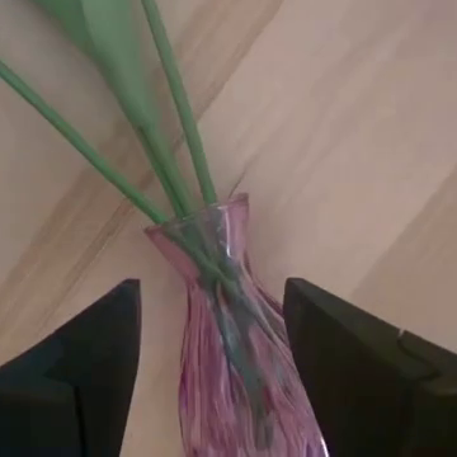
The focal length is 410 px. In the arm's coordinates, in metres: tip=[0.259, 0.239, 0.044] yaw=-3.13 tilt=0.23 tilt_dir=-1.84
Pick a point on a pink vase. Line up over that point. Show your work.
Pink vase: at (244, 406)
Spot straight below the gripper: (195, 267)
Error right in the picture ~ 0.018 m
Error up in the picture ~ -0.050 m
Picture right, in the arm's axes = (cos(yaw), sin(yaw)) = (cos(-3.13), sin(-3.13)) = (-1.000, -0.012)
Picture up, in the arm's axes = (-sin(yaw), cos(yaw)) = (0.012, -1.000)
Move = error right * picture right + error up * picture up = 0.018 * (-1.000, -0.012) + (-0.050) * (0.012, -1.000) = (-0.019, 0.050) m
Goal = tip + move = (0.259, 0.239) + (-0.019, 0.050) = (0.240, 0.289) m
Distance to move = sqrt((-0.019)**2 + 0.050**2) = 0.053 m
Lined up already (within 0.02 m)? 0.053 >= 0.02, so no
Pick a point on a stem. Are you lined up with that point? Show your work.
Stem: at (179, 90)
Spot straight below the gripper: (195, 267)
Error right in the picture ~ -0.004 m
Error up in the picture ~ 0.061 m
Picture right, in the arm's axes = (cos(yaw), sin(yaw)) = (cos(-3.13), sin(-3.13)) = (-1.000, -0.012)
Picture up, in the arm's axes = (-sin(yaw), cos(yaw)) = (0.012, -1.000)
Move = error right * picture right + error up * picture up = -0.004 * (-1.000, -0.012) + 0.061 * (0.012, -1.000) = (0.005, -0.061) m
Goal = tip + move = (0.259, 0.239) + (0.005, -0.061) = (0.264, 0.178) m
Distance to move = sqrt(0.005**2 + (-0.061)**2) = 0.061 m
Lined up (within 0.02 m)? 0.061 >= 0.02, so no
